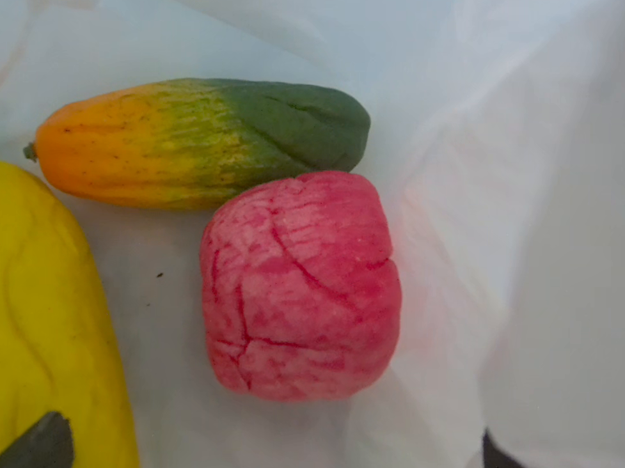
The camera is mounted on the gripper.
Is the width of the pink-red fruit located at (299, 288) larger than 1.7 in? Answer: Yes
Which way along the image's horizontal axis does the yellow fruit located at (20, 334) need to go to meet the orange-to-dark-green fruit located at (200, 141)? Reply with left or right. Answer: Right
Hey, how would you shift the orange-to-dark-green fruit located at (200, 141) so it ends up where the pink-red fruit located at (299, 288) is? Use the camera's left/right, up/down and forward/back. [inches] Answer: Right: 1.2 in, down: 1.6 in, back: 0.7 in
